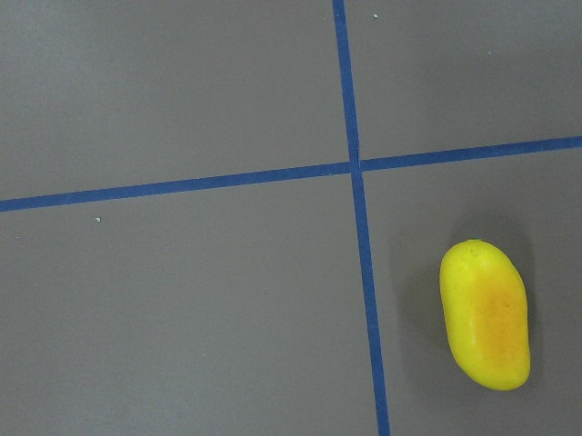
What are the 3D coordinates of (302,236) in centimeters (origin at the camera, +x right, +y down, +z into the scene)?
(1.0, 1.5, 37.0)

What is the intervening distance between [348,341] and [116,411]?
21.8 cm

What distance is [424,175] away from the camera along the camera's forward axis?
0.365 meters

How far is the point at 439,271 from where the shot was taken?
0.367 meters

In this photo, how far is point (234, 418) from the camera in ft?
1.235

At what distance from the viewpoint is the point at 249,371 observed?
37.5 centimetres

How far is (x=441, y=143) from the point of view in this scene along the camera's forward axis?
36.4 centimetres

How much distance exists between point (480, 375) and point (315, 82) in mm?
273

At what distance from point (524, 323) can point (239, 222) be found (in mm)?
241

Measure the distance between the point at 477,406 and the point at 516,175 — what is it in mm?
204

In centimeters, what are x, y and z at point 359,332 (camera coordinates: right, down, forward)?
(6.0, 9.9, 37.1)

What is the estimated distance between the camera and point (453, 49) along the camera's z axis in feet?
1.186

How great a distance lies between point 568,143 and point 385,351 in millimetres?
239

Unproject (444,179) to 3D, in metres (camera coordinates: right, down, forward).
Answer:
(0.132, -0.035, 0.365)

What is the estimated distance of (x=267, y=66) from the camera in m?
0.367

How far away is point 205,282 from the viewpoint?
37.4 centimetres

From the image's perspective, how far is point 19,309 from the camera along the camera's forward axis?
0.381 metres

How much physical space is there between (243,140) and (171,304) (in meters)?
0.159
